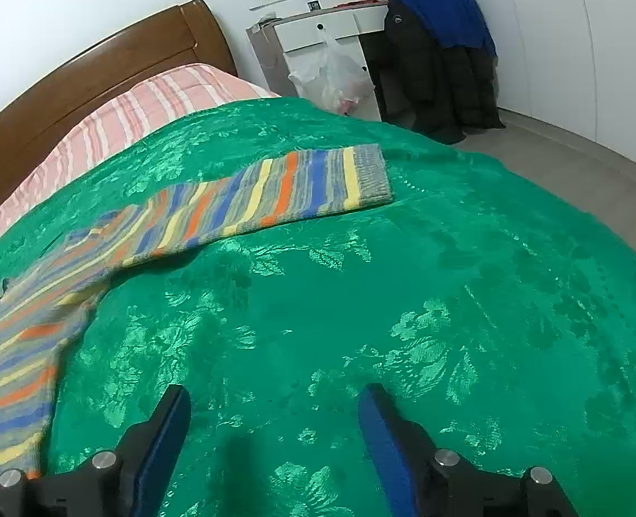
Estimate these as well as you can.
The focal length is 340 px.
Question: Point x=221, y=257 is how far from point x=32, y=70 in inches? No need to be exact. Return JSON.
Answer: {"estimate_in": 79}

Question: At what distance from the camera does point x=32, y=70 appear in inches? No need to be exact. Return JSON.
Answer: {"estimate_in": 45}

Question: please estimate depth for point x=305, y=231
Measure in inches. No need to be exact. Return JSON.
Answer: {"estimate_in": 9}

